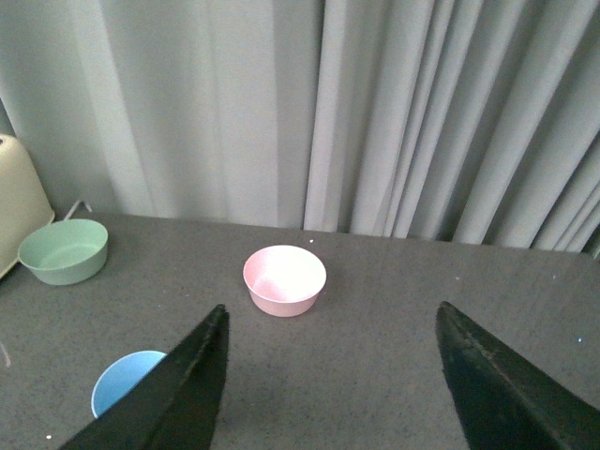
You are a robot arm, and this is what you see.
What depth would a depth sensor at the camera report for point x=448, y=426? Tell me briefly. 0.423m or so.
What's the range from the camera to point x=319, y=15? Tell me briefly. The camera is 0.508m from point x=319, y=15.
Give the 3D distance separating point x=381, y=337 and point x=55, y=86. Tell me briefly. Approximately 0.624m.
Distance of point x=423, y=409 from the lens? Tell me briefly. That's 0.437m.
depth from camera for point x=55, y=86
Tell me briefly. 0.579m, roughly.
